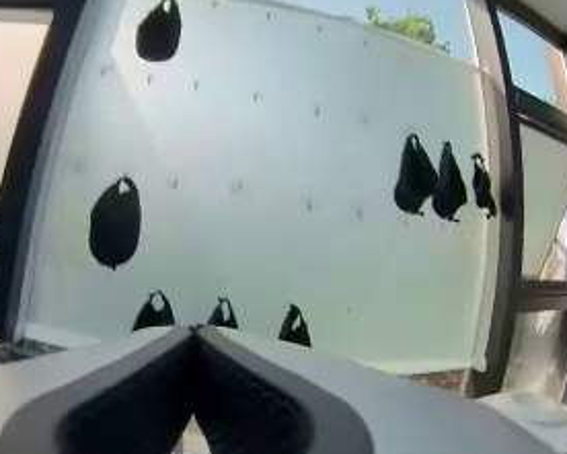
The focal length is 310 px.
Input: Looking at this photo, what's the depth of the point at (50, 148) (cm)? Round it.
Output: That's 69 centimeters.
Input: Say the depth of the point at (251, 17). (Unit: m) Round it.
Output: 0.93 meters or so.
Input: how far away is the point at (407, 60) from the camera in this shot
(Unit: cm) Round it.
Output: Estimated at 111 centimeters.
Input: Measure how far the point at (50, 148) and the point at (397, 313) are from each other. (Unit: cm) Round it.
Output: Around 122 centimeters.
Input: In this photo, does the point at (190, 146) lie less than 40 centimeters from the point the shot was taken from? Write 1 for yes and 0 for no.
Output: 0
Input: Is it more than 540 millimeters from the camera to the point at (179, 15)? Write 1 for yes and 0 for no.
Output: 1
